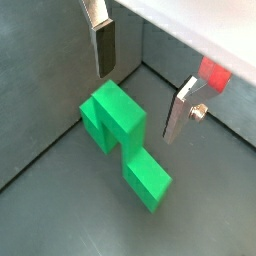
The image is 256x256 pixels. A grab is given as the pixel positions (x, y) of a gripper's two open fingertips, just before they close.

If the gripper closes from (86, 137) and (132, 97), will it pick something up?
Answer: Yes

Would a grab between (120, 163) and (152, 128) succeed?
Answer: Yes

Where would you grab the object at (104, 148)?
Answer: [[88, 134], [157, 127]]

